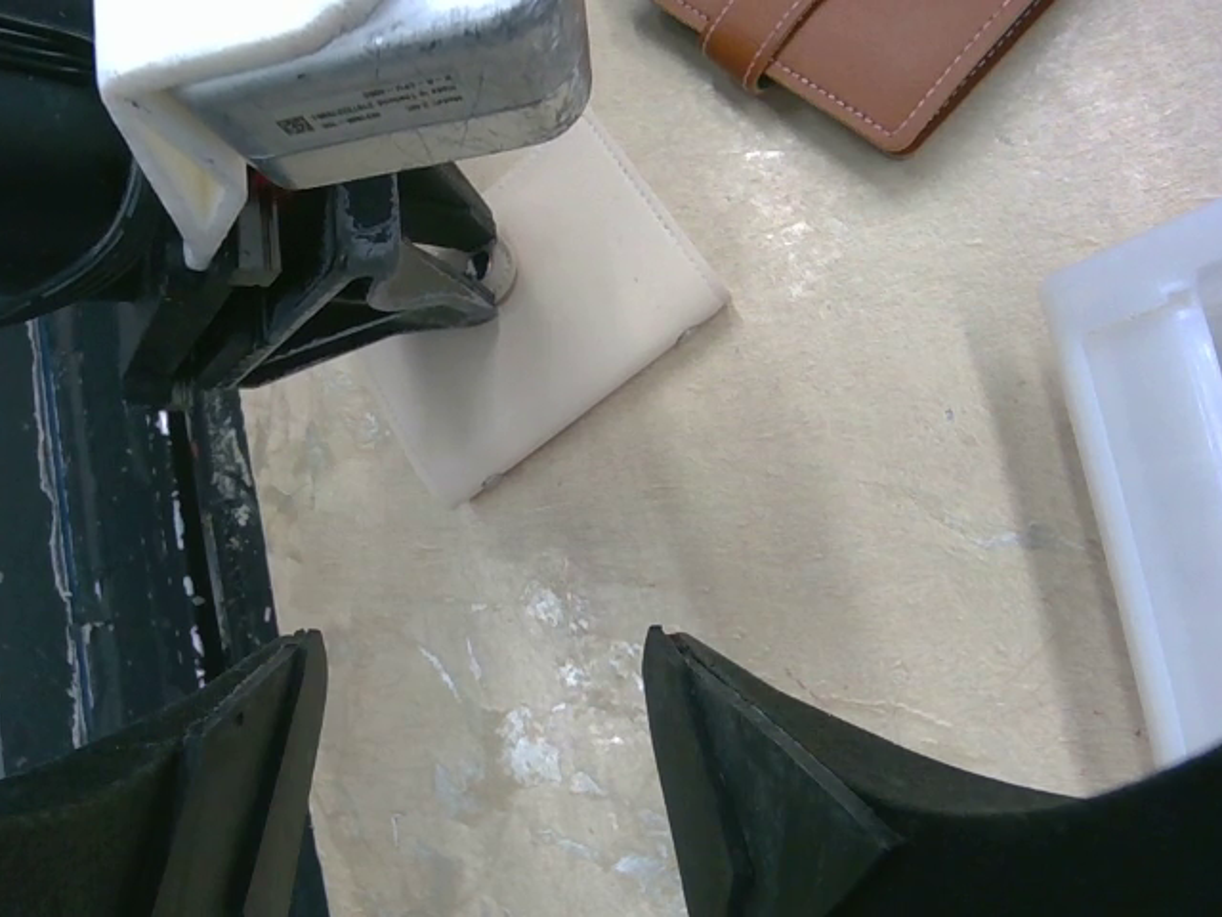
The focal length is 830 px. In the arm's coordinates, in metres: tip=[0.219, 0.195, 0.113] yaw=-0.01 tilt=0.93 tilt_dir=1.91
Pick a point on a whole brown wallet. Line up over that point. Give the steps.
Whole brown wallet: pixel (883, 58)
Spot straight below the gripper: (638, 572)
Error right in the image ~ 0.068 m
Error up in the image ~ 0.131 m
Image right, in the arm's axes = (cos(yaw), sin(yaw)) = (cos(-0.01), sin(-0.01)) = (1.000, -0.010)
Image up, in the arm's axes = (-sin(yaw), cos(yaw)) = (0.010, 1.000)
Move = error right * image right + error up * image up = 0.068 * (1.000, -0.010) + 0.131 * (0.010, 1.000) = (0.069, 0.130) m
Goal = tip + move = (0.219, 0.195) + (0.069, 0.130) = (0.288, 0.325) m
Distance to move = sqrt(0.069**2 + 0.130**2) = 0.147 m
Lined up already (within 0.02 m)? 0.147 >= 0.02, so no
